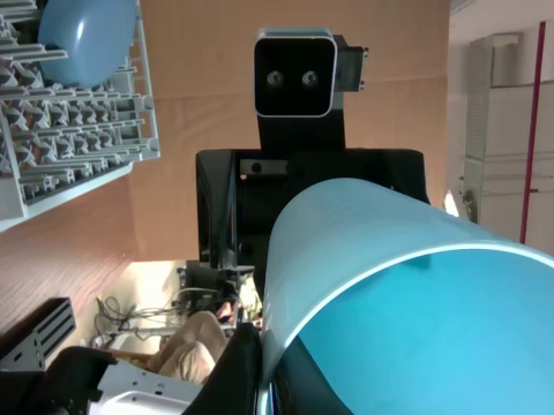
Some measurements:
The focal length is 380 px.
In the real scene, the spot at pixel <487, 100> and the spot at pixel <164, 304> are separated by three hundred thirty-five centimetres, point to point.
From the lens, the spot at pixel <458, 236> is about eight centimetres away.
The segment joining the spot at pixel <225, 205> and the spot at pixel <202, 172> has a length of three centimetres.
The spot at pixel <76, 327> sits sixty-four centimetres from the camera.
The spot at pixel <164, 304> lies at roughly three hundred fifty-seven centimetres from the camera.
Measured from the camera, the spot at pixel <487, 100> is three hundred six centimetres away.
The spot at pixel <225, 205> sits seventeen centimetres from the camera.
